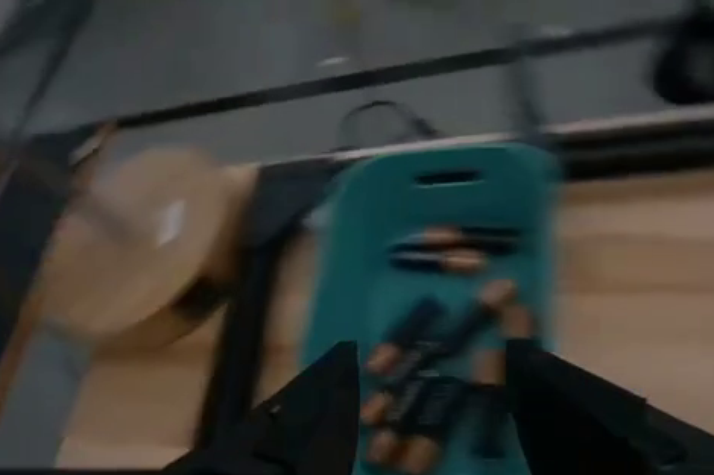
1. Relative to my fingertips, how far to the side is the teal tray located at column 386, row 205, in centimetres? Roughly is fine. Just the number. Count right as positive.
-1
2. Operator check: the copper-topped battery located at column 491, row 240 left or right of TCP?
right
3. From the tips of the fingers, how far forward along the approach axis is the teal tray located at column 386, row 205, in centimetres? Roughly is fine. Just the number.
16
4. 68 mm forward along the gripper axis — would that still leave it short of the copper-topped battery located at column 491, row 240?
Yes
